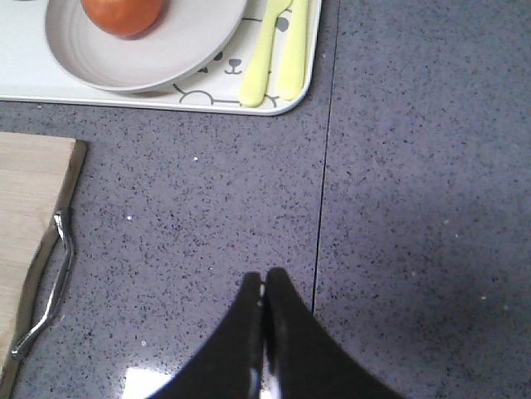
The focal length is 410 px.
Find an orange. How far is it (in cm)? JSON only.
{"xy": [120, 17], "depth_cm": 35.5}
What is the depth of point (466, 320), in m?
0.274
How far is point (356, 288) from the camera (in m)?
0.292
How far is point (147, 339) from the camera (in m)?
0.304
